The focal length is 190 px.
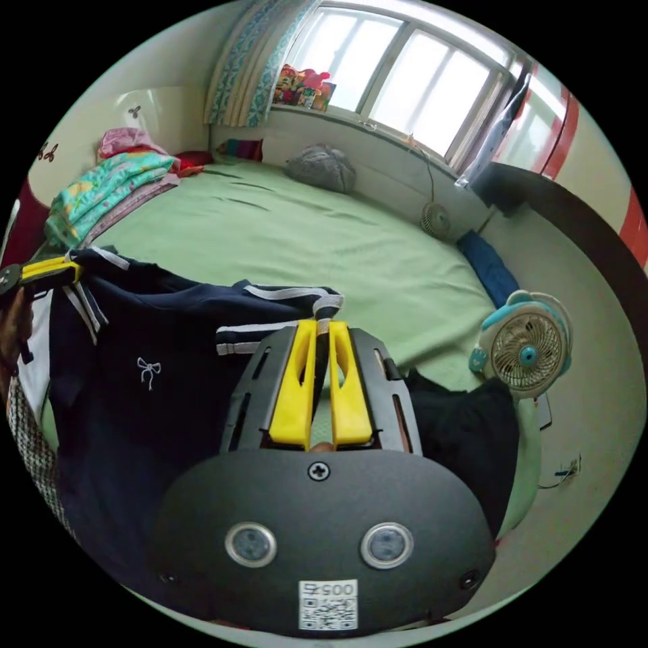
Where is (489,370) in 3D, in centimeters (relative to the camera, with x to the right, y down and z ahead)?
(43.3, 11.2, 37.6)

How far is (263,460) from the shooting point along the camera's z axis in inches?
1.84

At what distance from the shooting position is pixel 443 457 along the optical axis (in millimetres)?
156

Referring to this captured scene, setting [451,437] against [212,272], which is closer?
[451,437]

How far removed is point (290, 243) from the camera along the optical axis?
45.5 centimetres

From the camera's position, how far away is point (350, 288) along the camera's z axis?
41.2cm

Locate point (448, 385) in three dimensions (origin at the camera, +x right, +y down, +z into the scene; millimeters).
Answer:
(264, 121, 342)

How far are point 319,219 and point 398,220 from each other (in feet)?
1.88

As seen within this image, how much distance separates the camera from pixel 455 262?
2.662 ft

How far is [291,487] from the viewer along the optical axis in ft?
0.13

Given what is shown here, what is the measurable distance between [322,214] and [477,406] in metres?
0.74

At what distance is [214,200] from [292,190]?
0.38m

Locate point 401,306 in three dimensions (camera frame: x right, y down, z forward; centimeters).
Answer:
(18.5, -5.3, 43.5)

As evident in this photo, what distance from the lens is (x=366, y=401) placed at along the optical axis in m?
0.07

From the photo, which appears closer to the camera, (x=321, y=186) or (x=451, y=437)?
(x=451, y=437)

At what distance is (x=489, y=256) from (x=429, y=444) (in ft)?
4.05

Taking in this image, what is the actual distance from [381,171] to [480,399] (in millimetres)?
1256

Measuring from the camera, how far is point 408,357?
1.064 ft

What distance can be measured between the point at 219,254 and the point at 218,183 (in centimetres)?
58.7

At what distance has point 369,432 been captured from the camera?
2.40 inches

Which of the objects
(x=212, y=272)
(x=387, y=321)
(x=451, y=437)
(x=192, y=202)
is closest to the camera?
(x=451, y=437)

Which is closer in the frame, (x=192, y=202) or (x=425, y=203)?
(x=192, y=202)

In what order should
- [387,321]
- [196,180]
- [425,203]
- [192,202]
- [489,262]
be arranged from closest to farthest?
1. [387,321]
2. [192,202]
3. [196,180]
4. [489,262]
5. [425,203]
